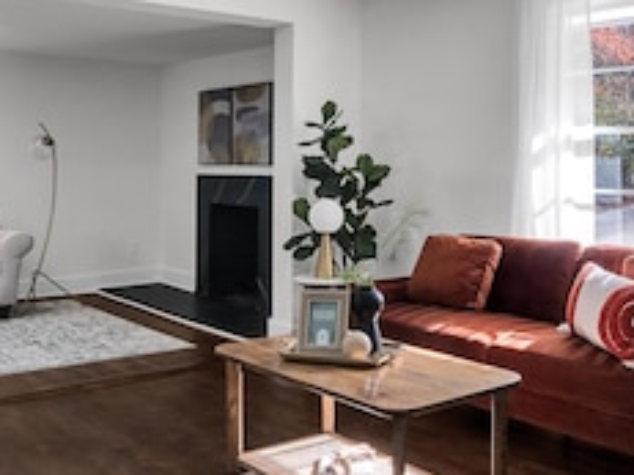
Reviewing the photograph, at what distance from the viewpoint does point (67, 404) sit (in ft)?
14.2

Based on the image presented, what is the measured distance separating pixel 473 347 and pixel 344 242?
1.56 metres

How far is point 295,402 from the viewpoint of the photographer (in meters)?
4.19

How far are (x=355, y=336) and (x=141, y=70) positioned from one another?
589 cm

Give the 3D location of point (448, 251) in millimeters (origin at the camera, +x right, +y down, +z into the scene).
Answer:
(718, 67, 4343)

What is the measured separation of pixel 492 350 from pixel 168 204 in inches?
216

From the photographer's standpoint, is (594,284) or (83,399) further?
(83,399)

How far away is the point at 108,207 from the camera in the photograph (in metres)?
8.28

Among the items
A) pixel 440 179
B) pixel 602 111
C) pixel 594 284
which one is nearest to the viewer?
pixel 594 284

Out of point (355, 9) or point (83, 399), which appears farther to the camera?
point (355, 9)

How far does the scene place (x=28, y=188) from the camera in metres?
7.88

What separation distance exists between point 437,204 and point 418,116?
576 millimetres

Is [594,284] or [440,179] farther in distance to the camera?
[440,179]

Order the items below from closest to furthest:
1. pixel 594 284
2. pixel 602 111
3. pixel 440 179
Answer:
pixel 594 284 → pixel 602 111 → pixel 440 179

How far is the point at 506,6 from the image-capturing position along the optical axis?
14.7ft

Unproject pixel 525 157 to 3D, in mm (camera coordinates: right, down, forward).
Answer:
(1131, -432, 4289)

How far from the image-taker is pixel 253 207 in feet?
23.9

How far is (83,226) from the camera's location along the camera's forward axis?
8167mm

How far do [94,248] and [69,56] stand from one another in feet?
6.03

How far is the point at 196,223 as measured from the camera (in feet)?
26.1

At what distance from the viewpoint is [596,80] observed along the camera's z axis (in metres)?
4.03

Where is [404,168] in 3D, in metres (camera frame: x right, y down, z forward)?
(0.58, -0.45, 5.22)

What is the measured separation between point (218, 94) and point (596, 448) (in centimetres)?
515
